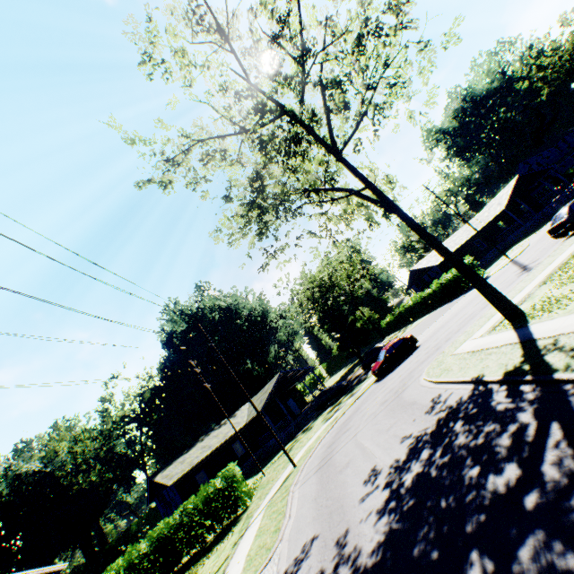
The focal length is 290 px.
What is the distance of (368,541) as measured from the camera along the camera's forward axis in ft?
22.9

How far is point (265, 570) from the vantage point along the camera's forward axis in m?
9.41

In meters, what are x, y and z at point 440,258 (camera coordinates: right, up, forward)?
(22.48, 4.13, 41.94)

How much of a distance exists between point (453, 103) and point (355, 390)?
85731 millimetres

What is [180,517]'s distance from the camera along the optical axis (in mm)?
18562

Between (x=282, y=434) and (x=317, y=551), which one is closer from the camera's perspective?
(x=317, y=551)

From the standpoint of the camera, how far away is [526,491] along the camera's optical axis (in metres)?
5.07

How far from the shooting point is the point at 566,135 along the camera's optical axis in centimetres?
5953

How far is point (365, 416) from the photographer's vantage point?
56.5 feet

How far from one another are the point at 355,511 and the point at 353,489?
1.44 meters

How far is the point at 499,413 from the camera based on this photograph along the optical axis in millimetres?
7734

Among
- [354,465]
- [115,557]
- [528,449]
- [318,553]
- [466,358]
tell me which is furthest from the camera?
[115,557]

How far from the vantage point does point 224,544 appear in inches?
608

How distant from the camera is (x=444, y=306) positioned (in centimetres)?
3569

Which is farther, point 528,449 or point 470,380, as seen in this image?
point 470,380

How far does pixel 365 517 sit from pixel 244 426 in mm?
31262

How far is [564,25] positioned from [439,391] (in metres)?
65.0

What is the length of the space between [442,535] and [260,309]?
5904 cm

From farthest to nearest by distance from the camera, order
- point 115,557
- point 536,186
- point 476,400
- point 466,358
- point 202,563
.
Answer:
point 115,557 > point 536,186 > point 202,563 > point 466,358 > point 476,400

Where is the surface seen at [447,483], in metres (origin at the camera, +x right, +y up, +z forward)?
(3.77, -4.63, 6.75)

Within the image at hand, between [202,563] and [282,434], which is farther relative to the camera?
[282,434]

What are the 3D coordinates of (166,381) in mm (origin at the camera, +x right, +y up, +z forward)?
(-21883, -17164, 52062)

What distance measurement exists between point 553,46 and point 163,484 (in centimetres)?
8119
